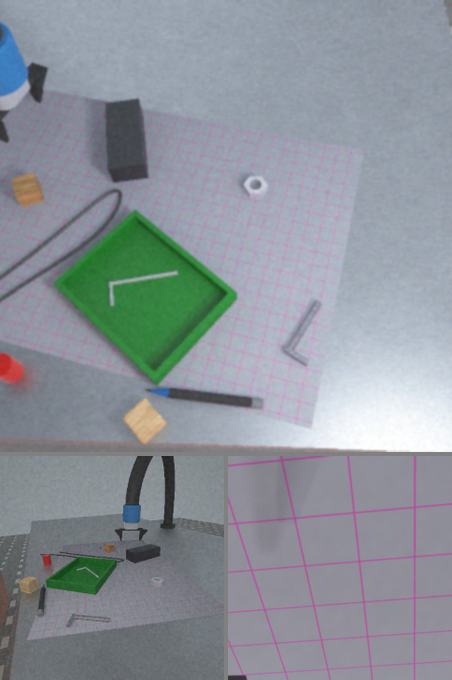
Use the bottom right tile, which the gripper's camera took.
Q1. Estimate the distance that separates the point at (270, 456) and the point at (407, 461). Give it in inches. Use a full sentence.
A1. In the real scene, the point at (270, 456) and the point at (407, 461) are separated by 1.4 inches, point to point.

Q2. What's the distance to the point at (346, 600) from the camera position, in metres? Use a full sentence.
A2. The camera sees the point at (346, 600) at a depth of 0.129 metres.

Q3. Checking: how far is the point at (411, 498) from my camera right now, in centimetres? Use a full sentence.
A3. The point at (411, 498) has a depth from the camera of 10.5 centimetres.

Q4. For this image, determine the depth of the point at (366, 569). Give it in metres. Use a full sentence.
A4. Measured from the camera, the point at (366, 569) is 0.121 metres away.

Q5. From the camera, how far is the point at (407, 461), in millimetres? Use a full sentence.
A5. The camera is separated from the point at (407, 461) by 99 millimetres.

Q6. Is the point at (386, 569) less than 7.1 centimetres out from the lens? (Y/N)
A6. N.

